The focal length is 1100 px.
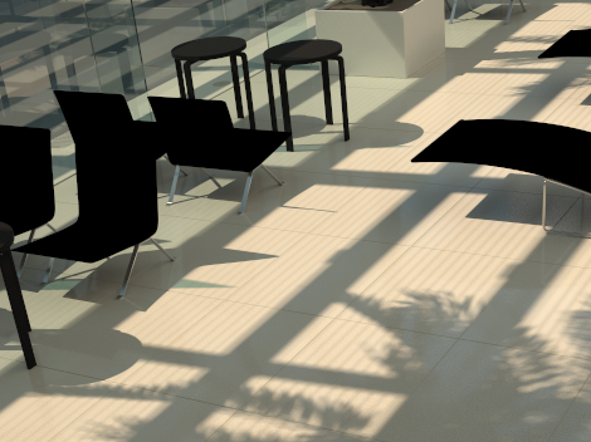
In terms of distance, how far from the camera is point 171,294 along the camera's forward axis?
7.38 m

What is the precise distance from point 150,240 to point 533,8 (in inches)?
299

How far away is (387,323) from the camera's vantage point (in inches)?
263

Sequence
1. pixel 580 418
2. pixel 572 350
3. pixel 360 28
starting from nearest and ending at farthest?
1. pixel 580 418
2. pixel 572 350
3. pixel 360 28

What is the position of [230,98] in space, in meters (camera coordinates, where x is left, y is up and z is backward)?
(0.66, 1.21, -11.55)

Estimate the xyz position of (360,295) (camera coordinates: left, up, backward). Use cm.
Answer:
(-42, -48, -707)

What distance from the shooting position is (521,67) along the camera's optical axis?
1148 centimetres

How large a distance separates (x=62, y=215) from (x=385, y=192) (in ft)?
8.50

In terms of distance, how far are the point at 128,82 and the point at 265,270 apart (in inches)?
120

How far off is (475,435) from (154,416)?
176 cm

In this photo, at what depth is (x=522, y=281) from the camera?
701cm

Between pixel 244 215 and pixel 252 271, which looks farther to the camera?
pixel 244 215

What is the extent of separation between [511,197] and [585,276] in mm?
1457

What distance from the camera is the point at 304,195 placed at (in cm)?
882

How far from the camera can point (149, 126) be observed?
978 centimetres

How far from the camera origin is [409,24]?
1145 centimetres

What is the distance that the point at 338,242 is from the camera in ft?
25.9

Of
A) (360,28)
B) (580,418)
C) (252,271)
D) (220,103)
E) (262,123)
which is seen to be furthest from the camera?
(360,28)

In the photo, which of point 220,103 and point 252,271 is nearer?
point 252,271

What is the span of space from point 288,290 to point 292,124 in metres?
3.54

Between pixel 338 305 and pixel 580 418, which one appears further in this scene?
pixel 338 305

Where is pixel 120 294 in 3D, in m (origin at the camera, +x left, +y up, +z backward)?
(1.18, -0.49, -7.43)

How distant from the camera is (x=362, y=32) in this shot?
11599mm
